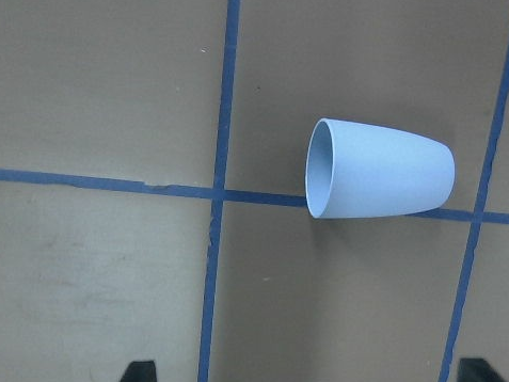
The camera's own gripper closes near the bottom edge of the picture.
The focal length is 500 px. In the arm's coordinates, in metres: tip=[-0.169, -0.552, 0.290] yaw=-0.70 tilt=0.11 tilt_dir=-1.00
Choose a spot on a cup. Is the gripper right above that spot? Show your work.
Cup: at (366, 170)
Going straight down, the gripper lands at: (257, 214)
Offset right in the image: about 0.077 m
Offset up in the image: about 0.043 m
Image right, in the arm's axes = (cos(yaw), sin(yaw)) = (cos(-0.70), sin(-0.70)) = (0.765, -0.644)
Image up, in the arm's axes = (-sin(yaw), cos(yaw)) = (0.644, 0.765)
Move = offset right * image right + offset up * image up = 0.077 * (0.765, -0.644) + 0.043 * (0.644, 0.765) = (0.087, -0.017) m
Target = tip + move = (-0.169, -0.552) + (0.087, -0.017) = (-0.082, -0.569) m
Distance to move = sqrt(0.087^2 + (-0.017)^2) = 0.089 m
Lined up (within 0.02 m)? 0.089 >= 0.02, so no
